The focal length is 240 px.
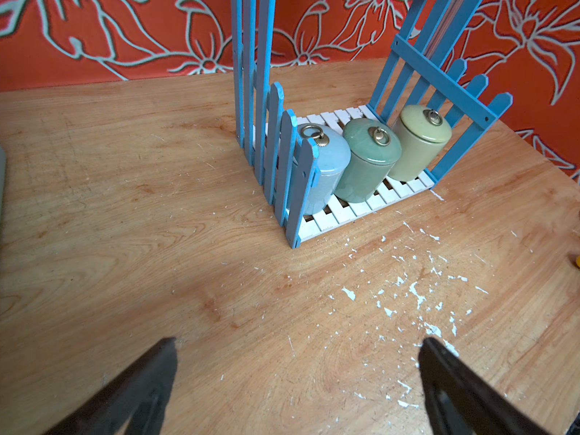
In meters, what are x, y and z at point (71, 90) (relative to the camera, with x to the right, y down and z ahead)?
(-0.359, -0.196, 0.402)

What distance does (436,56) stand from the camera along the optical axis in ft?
1.174

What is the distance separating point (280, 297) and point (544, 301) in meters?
0.389

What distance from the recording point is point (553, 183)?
50.9 cm

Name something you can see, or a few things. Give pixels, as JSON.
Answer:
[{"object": "grey-blue", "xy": [323, 169]}]

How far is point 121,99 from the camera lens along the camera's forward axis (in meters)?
0.411

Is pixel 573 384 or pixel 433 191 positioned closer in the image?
pixel 573 384

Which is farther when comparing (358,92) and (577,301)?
(358,92)

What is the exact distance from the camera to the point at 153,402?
0.283 feet

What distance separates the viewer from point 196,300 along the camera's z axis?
276 mm

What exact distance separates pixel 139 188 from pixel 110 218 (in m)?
0.050

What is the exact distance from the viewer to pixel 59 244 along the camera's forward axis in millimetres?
282

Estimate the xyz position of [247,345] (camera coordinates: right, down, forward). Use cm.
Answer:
(-4.5, 12.6, 26.3)

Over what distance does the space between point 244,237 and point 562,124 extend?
802mm

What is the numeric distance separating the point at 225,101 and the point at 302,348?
411 mm

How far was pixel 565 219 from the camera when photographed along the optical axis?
0.454 m

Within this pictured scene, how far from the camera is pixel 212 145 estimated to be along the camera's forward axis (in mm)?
396

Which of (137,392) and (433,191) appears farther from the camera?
(433,191)
